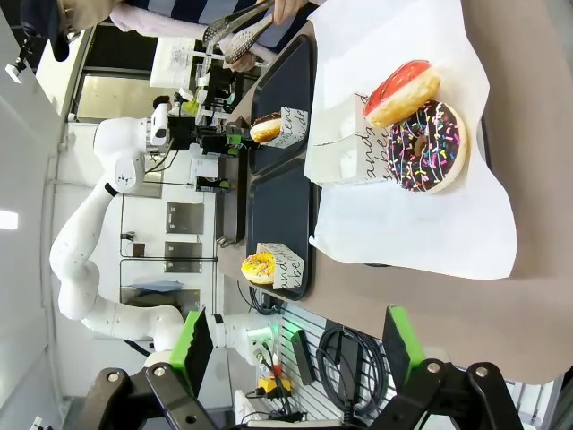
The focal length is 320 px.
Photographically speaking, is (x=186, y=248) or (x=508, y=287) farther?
(x=186, y=248)

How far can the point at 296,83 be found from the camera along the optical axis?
63.5 centimetres

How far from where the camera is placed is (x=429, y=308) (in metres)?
0.32

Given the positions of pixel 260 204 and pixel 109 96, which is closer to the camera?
pixel 260 204

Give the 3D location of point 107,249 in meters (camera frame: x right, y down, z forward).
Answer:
(-2.385, 0.374, 3.856)

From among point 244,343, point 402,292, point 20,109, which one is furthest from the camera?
point 20,109

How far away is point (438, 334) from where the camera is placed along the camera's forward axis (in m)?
0.30

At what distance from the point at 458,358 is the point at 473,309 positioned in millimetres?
54

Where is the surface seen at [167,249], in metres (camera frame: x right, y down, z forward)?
(-1.605, 0.378, 4.158)

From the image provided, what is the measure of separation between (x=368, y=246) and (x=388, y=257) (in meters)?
0.04

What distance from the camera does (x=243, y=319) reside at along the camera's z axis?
1.09m

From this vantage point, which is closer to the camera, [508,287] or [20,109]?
[508,287]

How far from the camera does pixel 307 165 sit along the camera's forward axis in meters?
0.47

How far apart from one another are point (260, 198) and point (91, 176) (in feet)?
12.96

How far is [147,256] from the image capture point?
13.305 ft

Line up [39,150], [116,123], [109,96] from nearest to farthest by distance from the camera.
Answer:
[116,123], [39,150], [109,96]

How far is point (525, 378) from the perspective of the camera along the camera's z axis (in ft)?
0.67

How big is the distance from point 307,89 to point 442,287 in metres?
0.45

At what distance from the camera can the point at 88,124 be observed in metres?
3.72

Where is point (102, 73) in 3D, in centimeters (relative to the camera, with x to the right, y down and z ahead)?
(-261.3, -208.6, 373.6)

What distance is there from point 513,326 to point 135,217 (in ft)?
14.36

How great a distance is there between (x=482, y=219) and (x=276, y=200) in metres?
0.50

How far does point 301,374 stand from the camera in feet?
2.76
